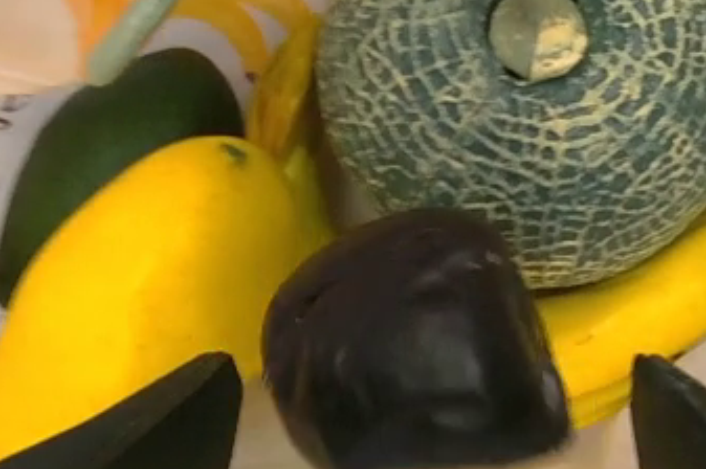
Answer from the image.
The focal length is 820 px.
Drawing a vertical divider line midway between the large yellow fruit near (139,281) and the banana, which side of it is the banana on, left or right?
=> right
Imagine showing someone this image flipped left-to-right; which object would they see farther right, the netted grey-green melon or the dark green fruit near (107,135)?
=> the dark green fruit
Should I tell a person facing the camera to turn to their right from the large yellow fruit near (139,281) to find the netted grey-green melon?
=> no
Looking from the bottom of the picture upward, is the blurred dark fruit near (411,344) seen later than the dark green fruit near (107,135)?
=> no
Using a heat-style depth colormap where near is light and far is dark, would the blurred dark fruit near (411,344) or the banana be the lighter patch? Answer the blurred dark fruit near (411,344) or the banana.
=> the blurred dark fruit
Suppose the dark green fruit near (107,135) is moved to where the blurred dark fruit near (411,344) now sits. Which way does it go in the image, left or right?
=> right
